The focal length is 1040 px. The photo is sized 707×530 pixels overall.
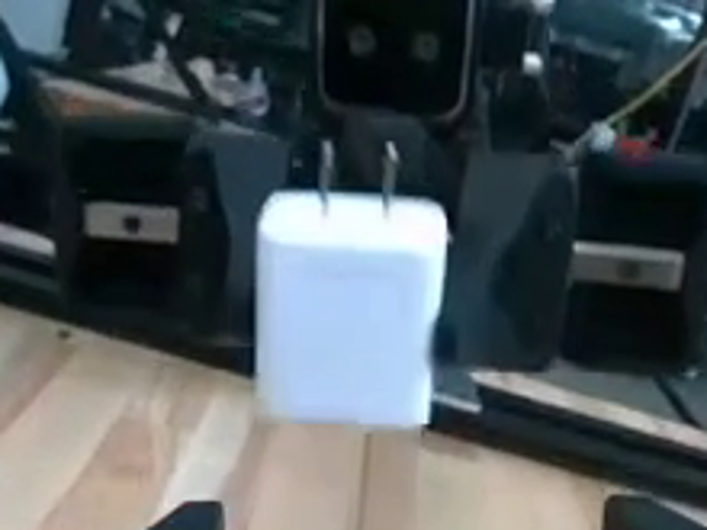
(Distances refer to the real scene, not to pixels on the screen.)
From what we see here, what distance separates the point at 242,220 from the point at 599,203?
95mm

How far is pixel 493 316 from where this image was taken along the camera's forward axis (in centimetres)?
26.5

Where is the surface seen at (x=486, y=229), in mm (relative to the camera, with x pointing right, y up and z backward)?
(33, 8, -266)

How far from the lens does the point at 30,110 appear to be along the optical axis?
25.53 inches

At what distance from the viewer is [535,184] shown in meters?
0.270

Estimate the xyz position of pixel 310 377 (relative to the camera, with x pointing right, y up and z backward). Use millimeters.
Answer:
(-9, -24, -222)

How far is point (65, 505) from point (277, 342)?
0.288 m

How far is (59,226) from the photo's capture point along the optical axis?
0.300 m

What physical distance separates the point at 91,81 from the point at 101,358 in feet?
4.512

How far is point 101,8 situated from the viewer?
7.398ft

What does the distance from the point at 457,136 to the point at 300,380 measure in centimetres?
10.7

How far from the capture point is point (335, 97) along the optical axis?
0.993 feet

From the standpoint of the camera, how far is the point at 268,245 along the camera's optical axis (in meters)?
0.215

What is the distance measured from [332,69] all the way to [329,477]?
32.6 cm

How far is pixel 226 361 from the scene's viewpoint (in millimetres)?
692

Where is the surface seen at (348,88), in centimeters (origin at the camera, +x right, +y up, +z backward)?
(-0.1, 4.9, -30.1)

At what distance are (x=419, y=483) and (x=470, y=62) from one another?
36.3cm

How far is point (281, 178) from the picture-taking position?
0.929ft
